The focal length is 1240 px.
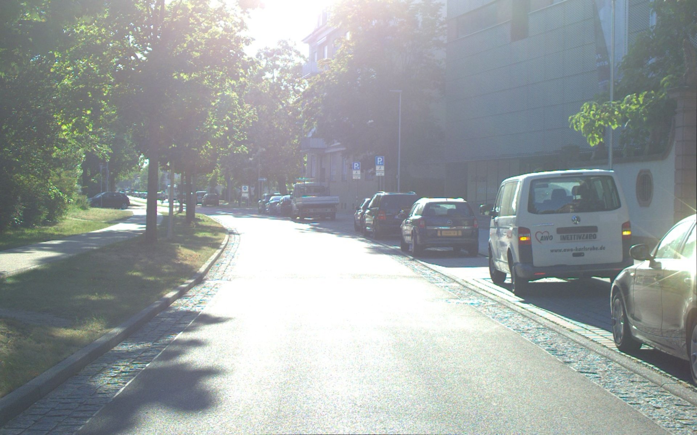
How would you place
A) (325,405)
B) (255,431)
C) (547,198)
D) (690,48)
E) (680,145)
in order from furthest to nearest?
(690,48) → (680,145) → (547,198) → (325,405) → (255,431)

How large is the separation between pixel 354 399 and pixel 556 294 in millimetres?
11389

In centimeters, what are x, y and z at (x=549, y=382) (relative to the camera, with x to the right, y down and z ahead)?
(165, 138, 1013)

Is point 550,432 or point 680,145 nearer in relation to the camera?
point 550,432

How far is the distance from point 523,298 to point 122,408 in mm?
11230

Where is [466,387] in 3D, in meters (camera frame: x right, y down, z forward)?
(0.94, 1.35, 9.68)

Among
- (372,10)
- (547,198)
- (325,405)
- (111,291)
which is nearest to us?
(325,405)

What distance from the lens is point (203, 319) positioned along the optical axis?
15.0 m

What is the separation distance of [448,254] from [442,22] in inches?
1570

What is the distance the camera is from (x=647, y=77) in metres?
35.9

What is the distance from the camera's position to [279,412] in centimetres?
850

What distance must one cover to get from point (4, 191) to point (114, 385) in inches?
926

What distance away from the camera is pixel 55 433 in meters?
7.89

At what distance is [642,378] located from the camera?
35.2 ft

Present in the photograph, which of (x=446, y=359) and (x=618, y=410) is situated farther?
(x=446, y=359)

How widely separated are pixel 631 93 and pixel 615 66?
5.31m

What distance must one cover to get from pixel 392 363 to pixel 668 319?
243cm

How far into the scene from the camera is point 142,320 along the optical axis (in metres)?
14.1

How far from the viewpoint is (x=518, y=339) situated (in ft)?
43.7

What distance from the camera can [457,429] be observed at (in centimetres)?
791

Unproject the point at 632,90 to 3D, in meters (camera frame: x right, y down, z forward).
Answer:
(8.27, -3.53, 35.94)

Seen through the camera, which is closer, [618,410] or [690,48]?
[618,410]

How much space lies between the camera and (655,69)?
35.7 meters
